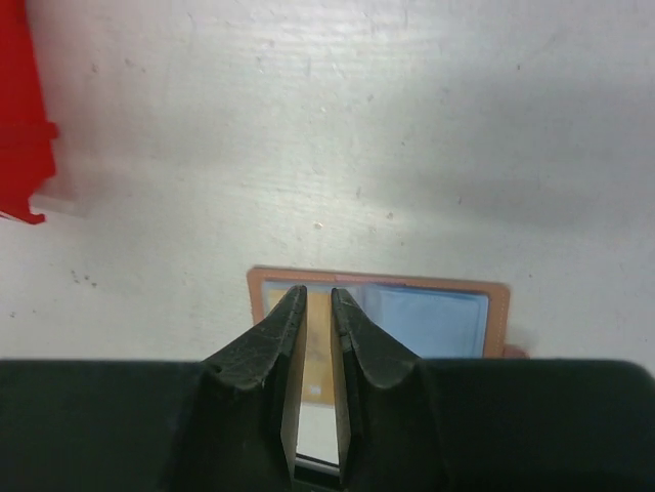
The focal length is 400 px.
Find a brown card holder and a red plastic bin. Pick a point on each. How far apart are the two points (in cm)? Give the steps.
Brown card holder: at (317, 378), depth ≈ 28.0 cm
Red plastic bin: at (28, 132), depth ≈ 23.9 cm
Difference across the image ≈ 23.6 cm
Depth difference = 28.0 − 23.9 = 4.1 cm
Straight-line distance = √(difference across the image² + depth difference²) = √(23.6² + 4.1²) = 24.0 cm
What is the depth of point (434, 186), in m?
0.217
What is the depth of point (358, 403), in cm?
6.1
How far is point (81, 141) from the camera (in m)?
0.259
